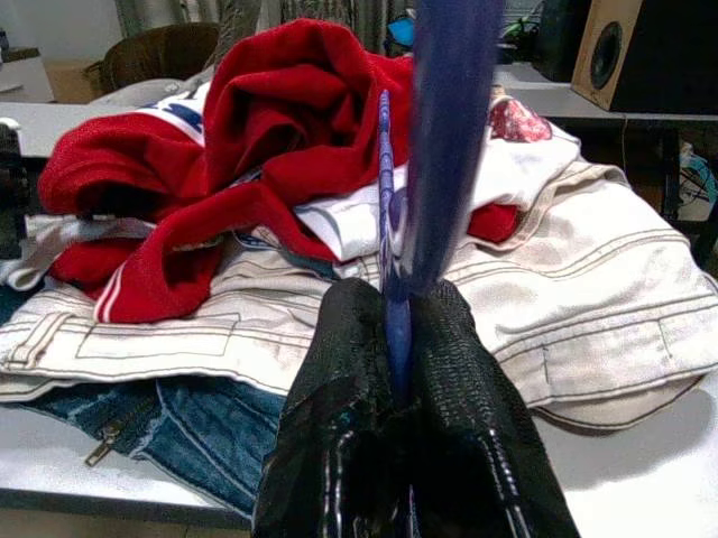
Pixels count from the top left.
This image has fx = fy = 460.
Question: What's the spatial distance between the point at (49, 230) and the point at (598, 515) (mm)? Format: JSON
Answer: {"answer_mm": 321}

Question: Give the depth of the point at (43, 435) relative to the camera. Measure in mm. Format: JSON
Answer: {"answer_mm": 223}

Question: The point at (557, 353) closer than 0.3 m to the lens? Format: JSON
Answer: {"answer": true}

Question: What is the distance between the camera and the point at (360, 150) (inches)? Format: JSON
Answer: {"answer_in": 9.1}

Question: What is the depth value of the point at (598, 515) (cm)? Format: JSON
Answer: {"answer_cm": 19.2}

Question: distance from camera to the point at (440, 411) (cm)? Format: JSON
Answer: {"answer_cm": 5.8}

